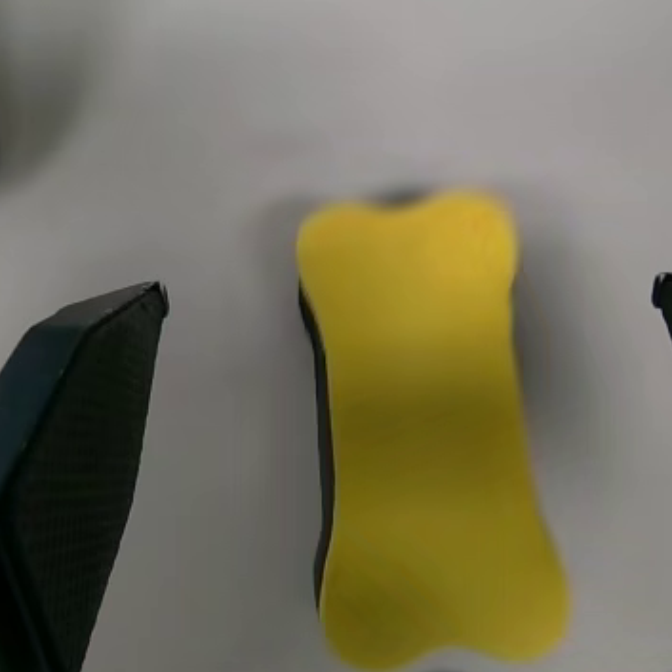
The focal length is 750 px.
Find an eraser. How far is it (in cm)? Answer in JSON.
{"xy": [427, 423], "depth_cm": 12.6}
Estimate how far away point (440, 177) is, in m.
0.152
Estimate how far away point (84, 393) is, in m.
0.073
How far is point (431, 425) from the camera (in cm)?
12.6
